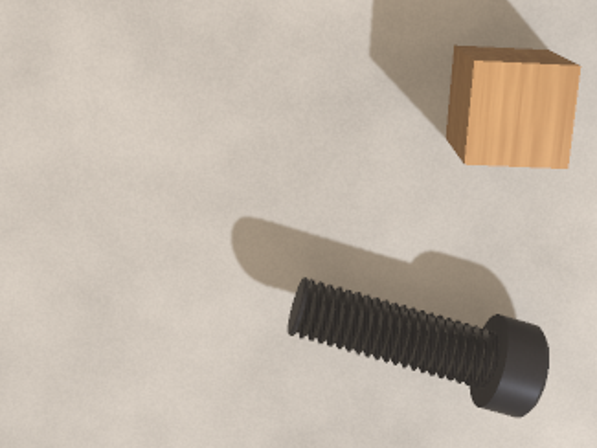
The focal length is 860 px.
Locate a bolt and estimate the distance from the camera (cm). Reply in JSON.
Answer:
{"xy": [430, 344], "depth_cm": 22.5}

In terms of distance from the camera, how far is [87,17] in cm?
21.3

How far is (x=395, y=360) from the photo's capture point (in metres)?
0.23

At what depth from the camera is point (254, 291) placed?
23.9 cm

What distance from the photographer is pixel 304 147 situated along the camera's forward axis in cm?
22.5

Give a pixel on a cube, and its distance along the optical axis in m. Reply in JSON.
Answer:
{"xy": [511, 107], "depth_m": 0.197}

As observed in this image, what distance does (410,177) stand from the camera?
0.23 metres
